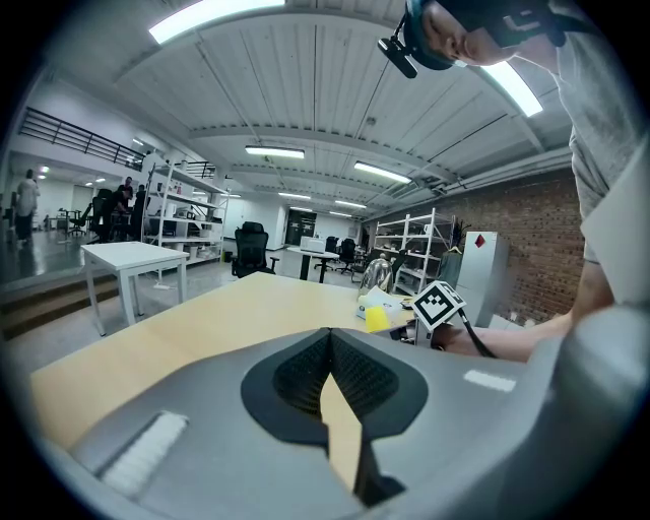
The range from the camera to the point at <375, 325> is 32 cm.
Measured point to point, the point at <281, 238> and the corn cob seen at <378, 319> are 534 cm apart.
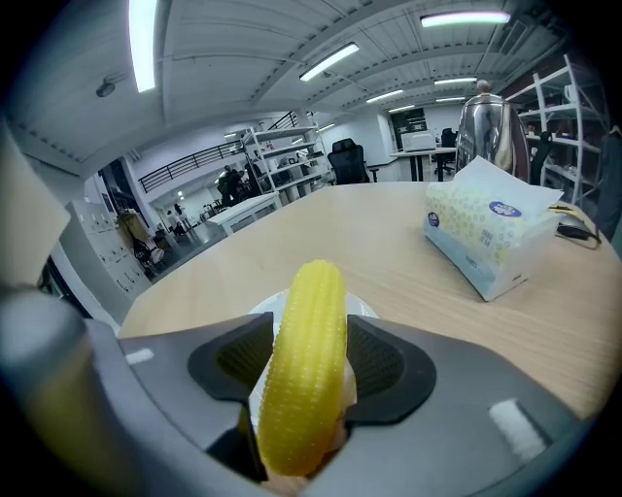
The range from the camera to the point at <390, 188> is 43 cm.
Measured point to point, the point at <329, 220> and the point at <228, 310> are 28 cm apart.
